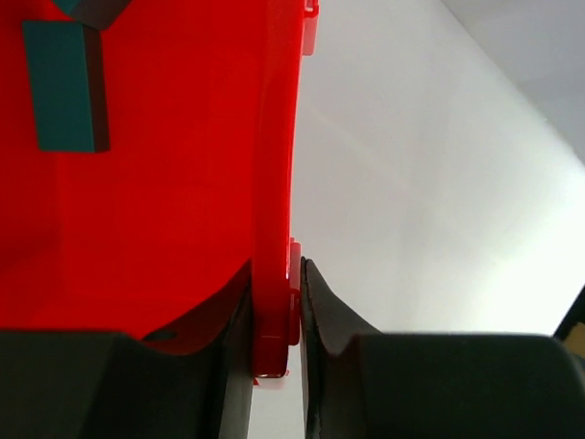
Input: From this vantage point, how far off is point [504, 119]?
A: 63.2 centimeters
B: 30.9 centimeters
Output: A
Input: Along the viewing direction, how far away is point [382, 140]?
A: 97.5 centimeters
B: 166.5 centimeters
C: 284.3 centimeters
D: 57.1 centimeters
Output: D
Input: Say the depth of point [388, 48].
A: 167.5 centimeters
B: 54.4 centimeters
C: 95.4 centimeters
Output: B
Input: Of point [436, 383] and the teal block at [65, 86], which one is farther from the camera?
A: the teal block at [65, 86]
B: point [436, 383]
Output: A
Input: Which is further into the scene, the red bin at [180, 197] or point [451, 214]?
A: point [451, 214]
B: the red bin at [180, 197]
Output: A
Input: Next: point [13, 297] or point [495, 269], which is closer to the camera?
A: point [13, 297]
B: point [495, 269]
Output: A
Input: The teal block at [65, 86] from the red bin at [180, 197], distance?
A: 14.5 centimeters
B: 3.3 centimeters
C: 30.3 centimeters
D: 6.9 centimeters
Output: D
